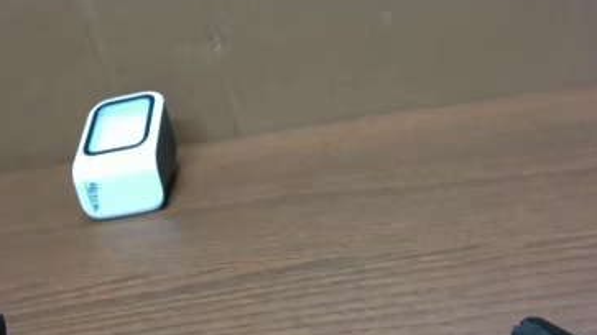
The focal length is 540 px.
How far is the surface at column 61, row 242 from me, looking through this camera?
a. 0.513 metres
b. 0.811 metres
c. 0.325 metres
a. 0.513 metres
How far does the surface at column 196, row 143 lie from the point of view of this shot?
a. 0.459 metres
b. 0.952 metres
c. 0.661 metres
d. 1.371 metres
c. 0.661 metres
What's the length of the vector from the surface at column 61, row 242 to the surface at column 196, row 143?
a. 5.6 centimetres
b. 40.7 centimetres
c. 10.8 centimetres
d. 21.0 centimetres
d. 21.0 centimetres
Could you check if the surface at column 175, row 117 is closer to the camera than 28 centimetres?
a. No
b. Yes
a. No
